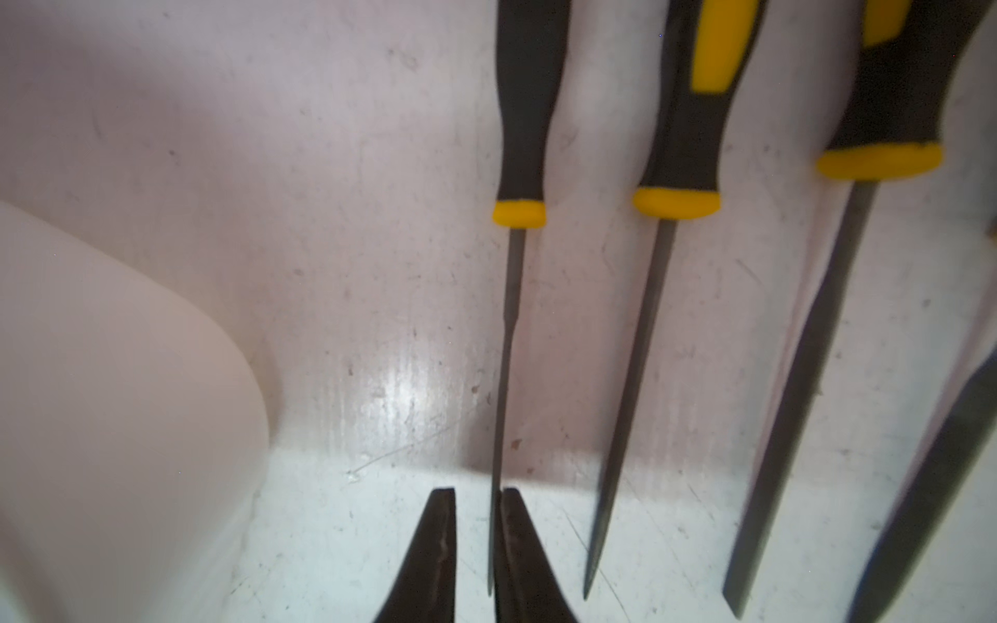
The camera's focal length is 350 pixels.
From the hand camera's perspective, the black-and-yellow handle near 711,29 is offset from the gripper centerline by 4.0 in up.
Measured sideways from the fingers, the position of the black-and-yellow handle near 711,29 is 1.7 in right.
The black-and-yellow handle near 711,29 lies ahead of the gripper tips, along the gripper axis, by 0.7 in.
